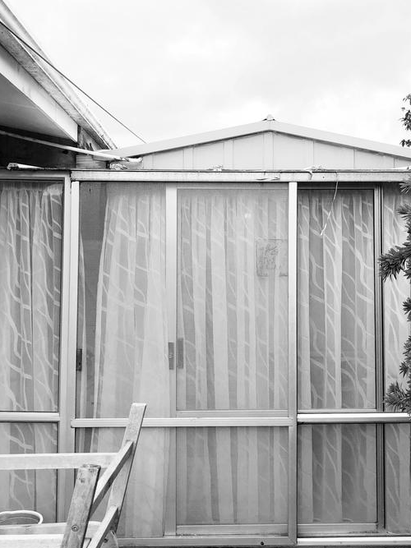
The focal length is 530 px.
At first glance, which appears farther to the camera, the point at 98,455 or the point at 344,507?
the point at 344,507

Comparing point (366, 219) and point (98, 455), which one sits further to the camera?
point (366, 219)

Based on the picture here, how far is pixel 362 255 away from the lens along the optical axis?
3.29m

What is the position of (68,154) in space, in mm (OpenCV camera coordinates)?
(-951, -836, 3615)

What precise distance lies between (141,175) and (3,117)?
3.29 feet

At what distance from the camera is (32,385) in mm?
3206

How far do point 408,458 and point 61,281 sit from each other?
7.78 feet

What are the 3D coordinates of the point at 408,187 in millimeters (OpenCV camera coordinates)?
(885, -376, 2252)

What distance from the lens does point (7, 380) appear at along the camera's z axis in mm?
3196

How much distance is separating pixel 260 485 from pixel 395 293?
144 cm

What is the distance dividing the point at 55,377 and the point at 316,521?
180 cm

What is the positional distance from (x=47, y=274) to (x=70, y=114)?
41.2 inches

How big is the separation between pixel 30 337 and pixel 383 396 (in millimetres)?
2161

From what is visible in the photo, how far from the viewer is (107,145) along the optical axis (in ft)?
14.0

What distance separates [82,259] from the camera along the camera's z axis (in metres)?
3.21

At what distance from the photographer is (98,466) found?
1.33 metres

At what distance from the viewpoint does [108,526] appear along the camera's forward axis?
171cm

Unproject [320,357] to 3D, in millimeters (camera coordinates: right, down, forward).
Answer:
(712, 516, 3306)

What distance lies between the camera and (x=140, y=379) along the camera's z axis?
3247 millimetres

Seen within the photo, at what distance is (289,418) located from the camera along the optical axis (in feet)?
10.6
